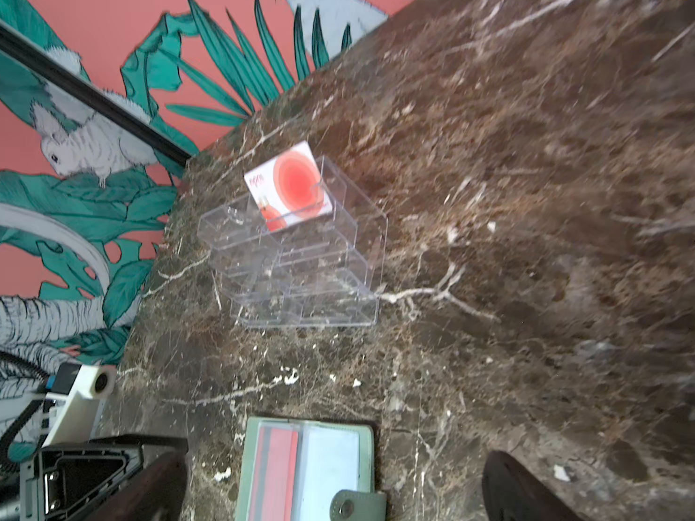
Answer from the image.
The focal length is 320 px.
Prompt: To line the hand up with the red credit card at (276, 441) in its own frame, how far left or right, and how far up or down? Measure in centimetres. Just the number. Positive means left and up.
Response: (+5.0, -17.4)

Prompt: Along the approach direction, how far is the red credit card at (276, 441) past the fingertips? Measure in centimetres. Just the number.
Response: 15.0

